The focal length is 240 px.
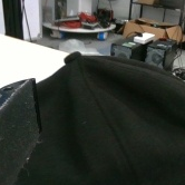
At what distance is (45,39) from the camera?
2.978 metres

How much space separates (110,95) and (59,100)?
0.154 feet

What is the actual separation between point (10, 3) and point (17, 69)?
1.112m

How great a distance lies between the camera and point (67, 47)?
271.6 cm

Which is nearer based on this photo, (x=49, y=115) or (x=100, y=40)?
(x=49, y=115)

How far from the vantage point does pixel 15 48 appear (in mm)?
598

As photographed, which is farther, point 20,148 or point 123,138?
point 123,138

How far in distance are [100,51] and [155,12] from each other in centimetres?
111.0

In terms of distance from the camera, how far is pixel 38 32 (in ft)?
8.885

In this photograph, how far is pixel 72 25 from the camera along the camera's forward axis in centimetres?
305.5

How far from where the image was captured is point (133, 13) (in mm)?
3398

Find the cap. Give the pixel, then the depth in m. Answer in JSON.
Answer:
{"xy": [127, 135], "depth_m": 0.173}

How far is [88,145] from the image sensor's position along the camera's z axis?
0.576 ft

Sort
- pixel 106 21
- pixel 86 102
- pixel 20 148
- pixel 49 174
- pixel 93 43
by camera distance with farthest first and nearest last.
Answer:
pixel 106 21 > pixel 93 43 > pixel 86 102 > pixel 49 174 > pixel 20 148

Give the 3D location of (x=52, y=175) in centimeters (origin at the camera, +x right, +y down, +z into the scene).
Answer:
(-2.8, 5.9, 18.0)

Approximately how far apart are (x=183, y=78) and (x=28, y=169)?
6.476 ft

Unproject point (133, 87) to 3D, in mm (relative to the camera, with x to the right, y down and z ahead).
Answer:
(35, -4, 206)

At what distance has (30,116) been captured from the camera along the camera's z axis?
8.9 cm
